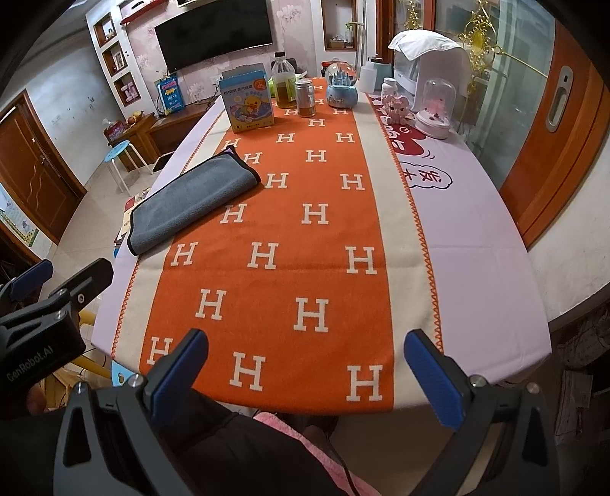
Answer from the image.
distance camera to the surface at (170, 414): 6.7 cm
the surface at (355, 412) distance to camera: 23.7 cm
nearest to cam (the surface at (318, 290)|the surface at (321, 86)): the surface at (318, 290)
viewer distance to the surface at (432, 250): 33.5 cm
range to the surface at (245, 166): 44.4 cm
range the surface at (245, 166) to the surface at (369, 408): 47.5 cm
camera range to the surface at (369, 408): 23.5 cm
true distance the surface at (321, 86) to the surface at (318, 290): 85.7 cm
